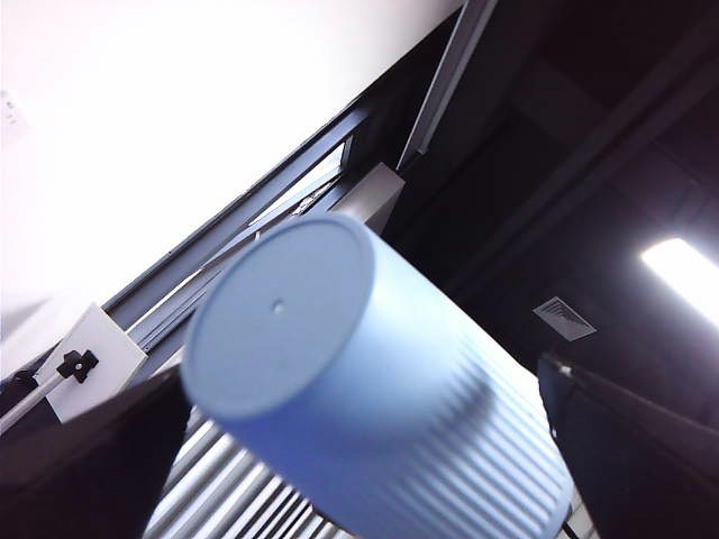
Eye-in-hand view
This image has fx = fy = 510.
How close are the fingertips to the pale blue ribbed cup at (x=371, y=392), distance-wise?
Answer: About 3.6 cm
